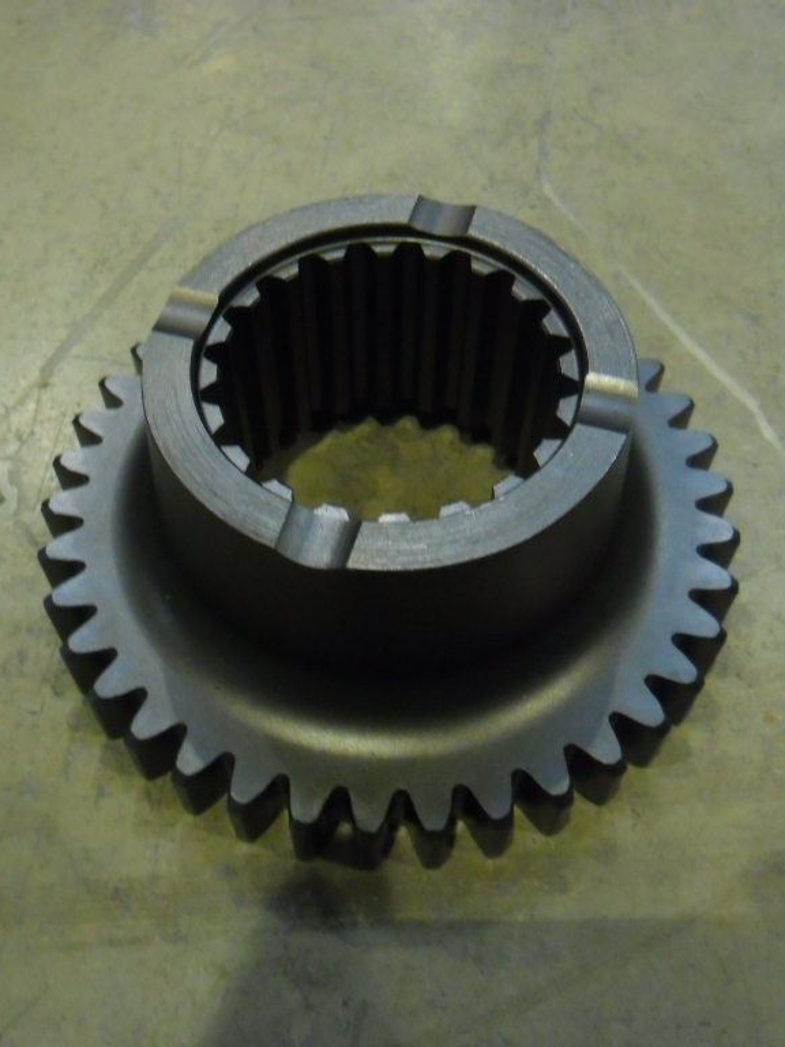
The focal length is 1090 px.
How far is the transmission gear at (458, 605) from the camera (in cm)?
22.7
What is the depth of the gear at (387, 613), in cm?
22.7
